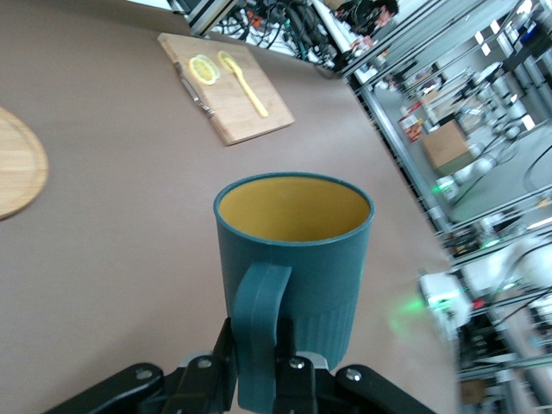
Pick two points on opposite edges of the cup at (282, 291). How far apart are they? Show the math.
Physical size ≈ 6.7 cm
Opposite edges: (225, 299), (359, 282)
Apparent size = √((359 - 225)² + (299 - 282)²) = 135 px
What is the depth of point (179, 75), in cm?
61.2
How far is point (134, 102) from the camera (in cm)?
49.5
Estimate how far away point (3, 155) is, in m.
0.32
